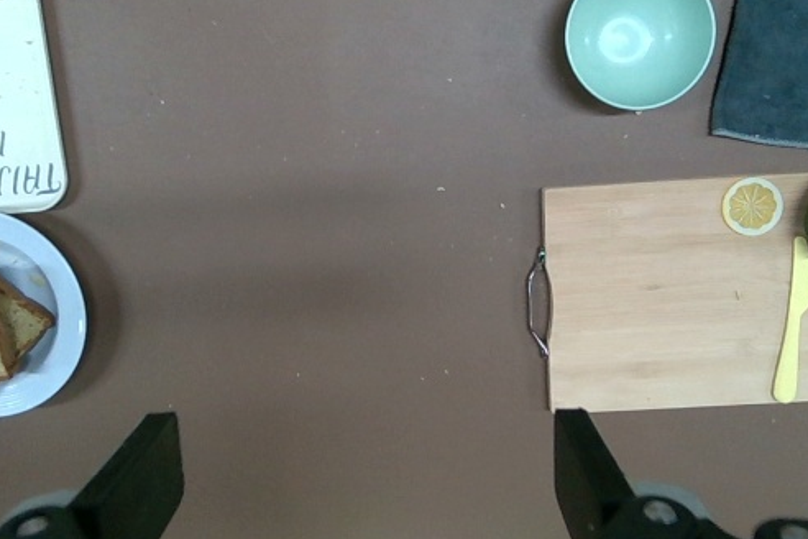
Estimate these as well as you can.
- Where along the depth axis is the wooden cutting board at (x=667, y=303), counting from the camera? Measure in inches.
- 25.1 in
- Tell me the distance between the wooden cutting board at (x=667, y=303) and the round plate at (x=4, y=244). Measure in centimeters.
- 67.4 cm
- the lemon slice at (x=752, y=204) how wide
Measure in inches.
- 2.4 in
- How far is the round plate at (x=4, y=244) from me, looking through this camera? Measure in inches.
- 25.2 in
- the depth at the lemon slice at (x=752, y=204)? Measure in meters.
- 0.619 m
